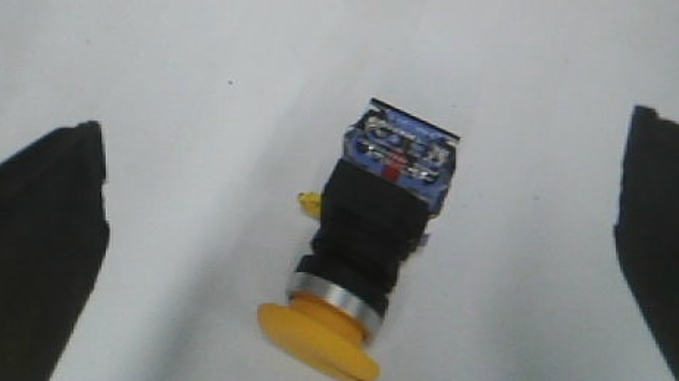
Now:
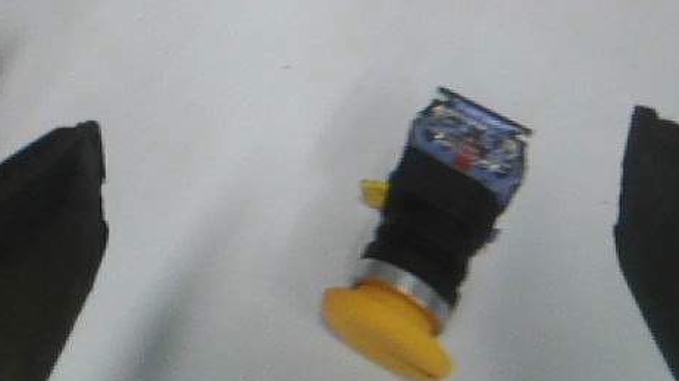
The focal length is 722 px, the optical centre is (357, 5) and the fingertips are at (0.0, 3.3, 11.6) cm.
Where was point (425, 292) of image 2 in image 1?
[354, 302]
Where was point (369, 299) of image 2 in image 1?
[300, 313]
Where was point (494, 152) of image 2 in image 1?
[422, 160]
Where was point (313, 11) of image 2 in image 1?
[258, 24]
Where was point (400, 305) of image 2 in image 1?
[329, 317]
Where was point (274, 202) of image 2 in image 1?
[217, 219]
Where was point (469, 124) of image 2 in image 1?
[399, 134]
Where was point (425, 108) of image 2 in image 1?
[358, 120]
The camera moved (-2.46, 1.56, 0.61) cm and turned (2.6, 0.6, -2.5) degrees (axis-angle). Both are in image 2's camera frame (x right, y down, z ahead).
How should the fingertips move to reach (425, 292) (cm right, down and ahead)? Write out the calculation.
Match in image 1: (354, 302)
Lens distortion: small
Without the rotation = (354, 302) rotated by (-2.6, -0.6, 2.5) degrees = (332, 341)
Disparity in x = 332 - 425 = -93 px
Pixels from centre = 332 - 357 = -25 px
Depth = (focal length × move right - pixels from centre × move ahead) / disparity = (722 × (-2.46) - (-25) × 0.61) / (-93) = (-1776.12 - (-15.25)) / (-93) = -1760.87 / (-93) = 18.9 cm
Right of the camera = (x - centre x) × depth / focal length = (425 - 357) × 18.9 / 722 = 1.8 cm
Down from the camera = (y - centre y) × depth / focal length = (292 - 5) × 18.9 / 722 = 7.5 cm
From the fingertips = (right, down, depth) - fingertips = (1.8, 7.5, 18.9) - (0.0, 3.3, 11.6) = (1.8, 4.2, 7.3) cm
Would the fingertips close on that exact spot? no
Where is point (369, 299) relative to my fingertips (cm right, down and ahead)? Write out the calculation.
Match in image 1: (300, 313)
Lens distortion: small
Without the rotation = (300, 313) rotated by (-2.6, -0.6, 2.5) degrees = (277, 350)
Disparity in x = 277 - 369 = -92 px
Pixels from centre = 277 - 357 = -80 px
Depth = (focal length × move right - pixels from centre × move ahead) / disparity = (722 × (-2.46) - (-80) × 0.61) / (-92) = (-1776.12 - (-48.8)) / (-92) = -1727.32 / (-92) = 18.8 cm
Right of the camera = (x - centre x) × depth / focal length = (369 - 357) × 18.8 / 722 = 0.3 cm
Down from the camera = (y - centre y) × depth / focal length = (299 - 5) × 18.8 / 722 = 7.7 cm
From the fingertips = (right, down, depth) - fingertips = (0.3, 7.7, 18.8) - (0.0, 3.3, 11.6) = (0.3, 4.4, 7.2) cm
Would the fingertips close on that exact spot? no
